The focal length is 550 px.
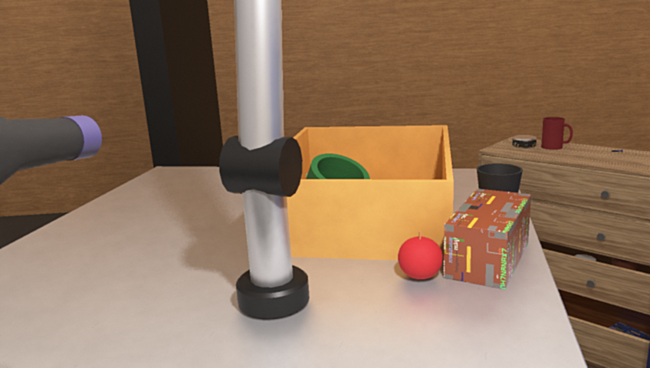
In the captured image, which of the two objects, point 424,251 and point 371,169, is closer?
point 424,251

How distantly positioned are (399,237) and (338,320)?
0.188 m

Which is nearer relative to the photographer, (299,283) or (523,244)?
(299,283)

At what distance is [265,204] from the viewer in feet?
2.082

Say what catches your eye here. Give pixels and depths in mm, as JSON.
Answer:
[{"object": "box", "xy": [487, 238], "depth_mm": 693}]

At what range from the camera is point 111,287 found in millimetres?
764

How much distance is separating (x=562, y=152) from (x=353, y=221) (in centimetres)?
139.0

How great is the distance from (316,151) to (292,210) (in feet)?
1.292

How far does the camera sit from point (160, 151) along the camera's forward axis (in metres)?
2.801

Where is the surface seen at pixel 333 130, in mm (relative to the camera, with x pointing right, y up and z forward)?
(17, 113, 1166)

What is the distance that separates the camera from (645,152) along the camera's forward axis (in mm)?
1880

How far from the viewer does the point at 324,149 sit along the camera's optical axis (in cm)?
118.2

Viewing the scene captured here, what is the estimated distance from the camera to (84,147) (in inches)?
14.69

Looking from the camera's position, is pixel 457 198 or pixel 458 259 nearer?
pixel 458 259

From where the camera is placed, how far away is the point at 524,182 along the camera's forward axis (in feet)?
6.284

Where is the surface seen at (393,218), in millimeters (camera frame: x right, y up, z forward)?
(98, -49, 784)

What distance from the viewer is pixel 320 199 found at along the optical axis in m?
0.796

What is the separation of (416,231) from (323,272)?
0.145m
